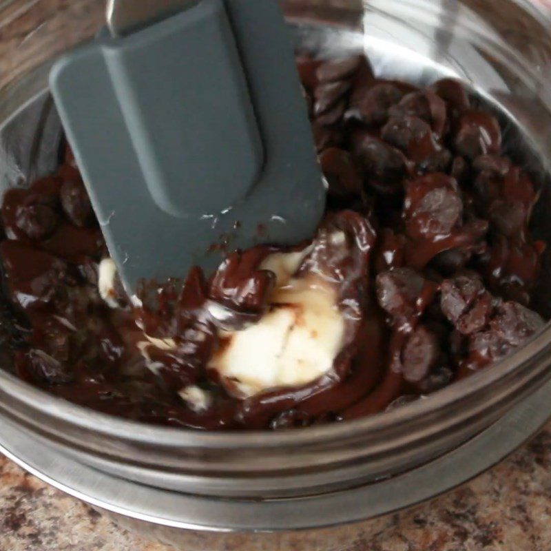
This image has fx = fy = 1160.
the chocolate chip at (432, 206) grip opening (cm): 1.4
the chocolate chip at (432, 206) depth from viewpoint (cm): 28.4
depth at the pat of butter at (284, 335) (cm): 27.2
